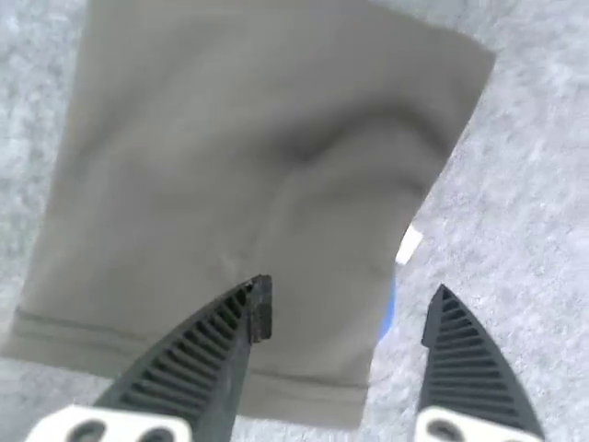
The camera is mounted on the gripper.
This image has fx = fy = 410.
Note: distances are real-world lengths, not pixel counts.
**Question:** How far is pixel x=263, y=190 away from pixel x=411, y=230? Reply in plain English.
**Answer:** That's roughly 100 millimeters.

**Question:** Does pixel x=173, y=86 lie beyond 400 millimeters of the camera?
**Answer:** no

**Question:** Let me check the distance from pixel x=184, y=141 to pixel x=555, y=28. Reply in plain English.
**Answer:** Looks like 218 millimeters.

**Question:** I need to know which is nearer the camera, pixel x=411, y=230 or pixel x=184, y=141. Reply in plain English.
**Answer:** That would be pixel x=184, y=141.

